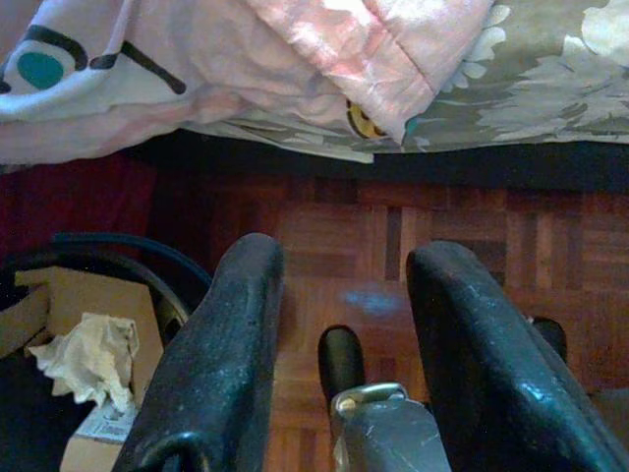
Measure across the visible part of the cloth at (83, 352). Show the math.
Actual span ~ 11.4 cm
Endpoints: (76, 402), (89, 314)
Apparent span = sqrt((89 - 76)**2 + (402 - 314)**2) = 89 px
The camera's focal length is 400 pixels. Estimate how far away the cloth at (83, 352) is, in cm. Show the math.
Depth = focal length * actual span / apparent span = 400 * 11.4 / 89 = 51.2 cm
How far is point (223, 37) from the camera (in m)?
0.27
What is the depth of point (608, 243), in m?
0.67
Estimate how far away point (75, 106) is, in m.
0.29
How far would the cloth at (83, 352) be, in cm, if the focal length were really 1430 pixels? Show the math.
Depth = focal length * actual span / apparent span = 1430 * 11.4 / 89 = 183.2 cm
